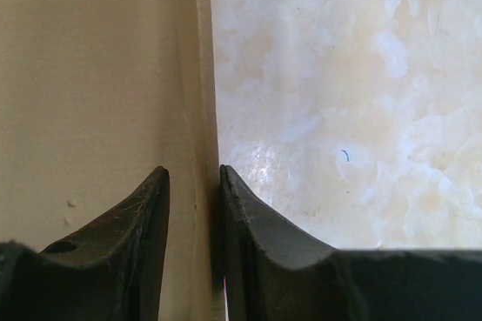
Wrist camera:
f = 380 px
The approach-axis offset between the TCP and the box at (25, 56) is six centimetres.
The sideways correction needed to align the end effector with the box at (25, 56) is eight centimetres left.
